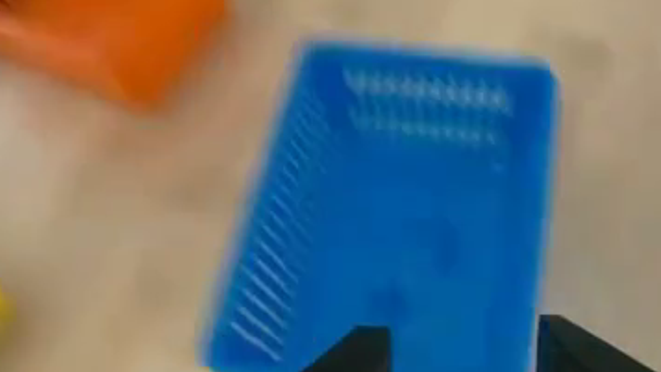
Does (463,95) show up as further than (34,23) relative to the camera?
No

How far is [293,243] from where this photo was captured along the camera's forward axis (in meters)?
0.271

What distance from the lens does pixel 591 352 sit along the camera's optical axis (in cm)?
8.3

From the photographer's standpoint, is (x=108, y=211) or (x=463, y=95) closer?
(x=463, y=95)

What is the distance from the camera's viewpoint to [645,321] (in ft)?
0.793

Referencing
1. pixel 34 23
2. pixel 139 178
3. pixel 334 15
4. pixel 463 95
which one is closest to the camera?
pixel 463 95

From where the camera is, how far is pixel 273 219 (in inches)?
9.99

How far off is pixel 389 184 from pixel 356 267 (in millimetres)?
46

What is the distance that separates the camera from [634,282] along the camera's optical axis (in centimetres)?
25.1

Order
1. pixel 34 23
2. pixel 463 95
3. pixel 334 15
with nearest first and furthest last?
pixel 463 95, pixel 334 15, pixel 34 23

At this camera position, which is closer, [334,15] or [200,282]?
[200,282]

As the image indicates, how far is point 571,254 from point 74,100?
0.911ft

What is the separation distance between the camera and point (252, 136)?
1.064 feet

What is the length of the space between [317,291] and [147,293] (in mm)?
81

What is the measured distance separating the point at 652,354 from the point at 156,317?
8.67 inches

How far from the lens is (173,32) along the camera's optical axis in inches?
13.01

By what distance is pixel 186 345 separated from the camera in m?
0.273

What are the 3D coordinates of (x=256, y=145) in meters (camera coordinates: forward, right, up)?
(0.321, -0.037, 0.020)

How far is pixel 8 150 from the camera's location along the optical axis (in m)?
0.345

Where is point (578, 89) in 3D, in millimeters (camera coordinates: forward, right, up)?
(307, 131, 51)

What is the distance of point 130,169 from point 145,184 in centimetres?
1.3

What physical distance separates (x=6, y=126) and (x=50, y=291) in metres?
0.108

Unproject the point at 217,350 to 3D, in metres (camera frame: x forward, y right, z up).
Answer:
(0.219, -0.040, -0.060)
